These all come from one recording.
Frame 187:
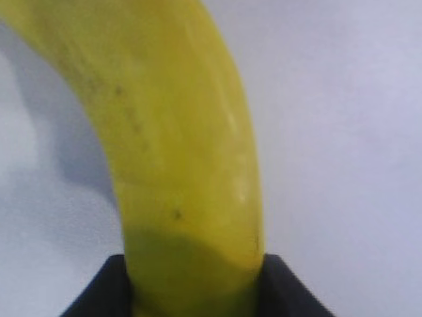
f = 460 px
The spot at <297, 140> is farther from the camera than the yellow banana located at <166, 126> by 64 mm.
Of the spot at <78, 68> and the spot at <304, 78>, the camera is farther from the spot at <304, 78>.
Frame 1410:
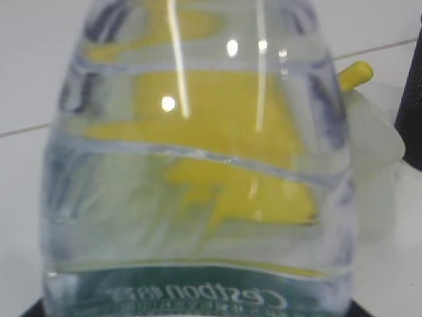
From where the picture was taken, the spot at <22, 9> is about 632 mm away.
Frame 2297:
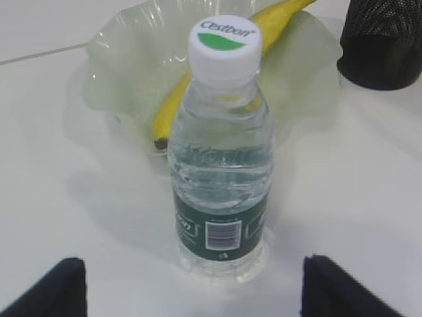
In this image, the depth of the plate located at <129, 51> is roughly 426 mm.
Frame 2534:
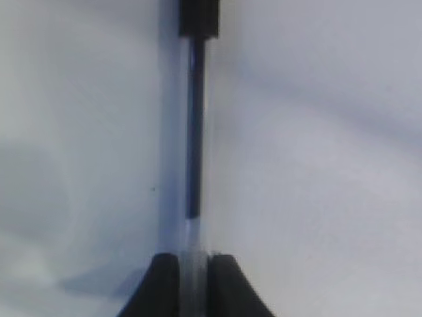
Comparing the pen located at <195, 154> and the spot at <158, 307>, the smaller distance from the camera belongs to the spot at <158, 307>.
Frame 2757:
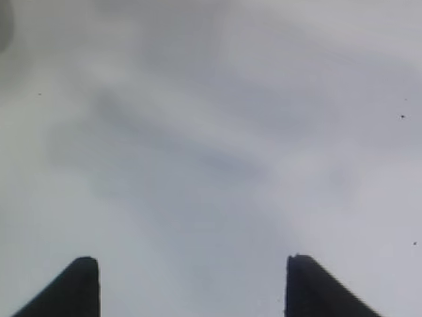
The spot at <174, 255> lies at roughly 261 mm from the camera.
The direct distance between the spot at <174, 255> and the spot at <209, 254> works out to 20 mm.
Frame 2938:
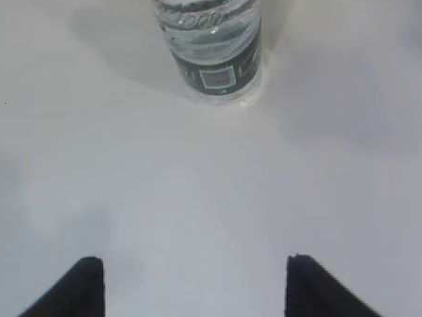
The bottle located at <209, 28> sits 243 mm from the camera.
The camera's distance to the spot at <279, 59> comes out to 354 mm.
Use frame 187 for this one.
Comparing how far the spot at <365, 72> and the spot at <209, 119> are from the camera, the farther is the spot at <365, 72>.
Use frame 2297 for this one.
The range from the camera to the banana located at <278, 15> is 417 mm.
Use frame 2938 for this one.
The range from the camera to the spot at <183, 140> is 348 mm.
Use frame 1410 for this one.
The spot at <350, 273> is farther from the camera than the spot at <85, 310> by 200 mm.
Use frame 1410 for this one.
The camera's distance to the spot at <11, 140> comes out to 428 mm.
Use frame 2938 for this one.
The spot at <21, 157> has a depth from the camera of 361 mm.
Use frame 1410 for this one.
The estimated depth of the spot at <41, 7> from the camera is 631 mm.
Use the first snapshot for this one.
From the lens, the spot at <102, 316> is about 87 mm away.
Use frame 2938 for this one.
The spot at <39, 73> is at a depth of 375 mm.
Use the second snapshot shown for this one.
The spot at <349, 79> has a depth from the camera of 328 mm.
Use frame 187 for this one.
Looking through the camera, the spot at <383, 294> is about 178 mm away.
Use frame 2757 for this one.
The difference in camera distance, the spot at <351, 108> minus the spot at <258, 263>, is 43 mm.
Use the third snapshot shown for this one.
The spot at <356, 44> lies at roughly 427 mm from the camera.
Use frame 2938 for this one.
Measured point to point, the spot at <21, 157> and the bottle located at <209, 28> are 202 mm apart.
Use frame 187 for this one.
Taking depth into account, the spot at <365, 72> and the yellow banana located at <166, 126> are 89 mm apart.
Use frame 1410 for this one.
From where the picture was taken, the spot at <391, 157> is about 294 mm away.
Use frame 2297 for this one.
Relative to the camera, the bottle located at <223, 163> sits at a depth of 233 mm.
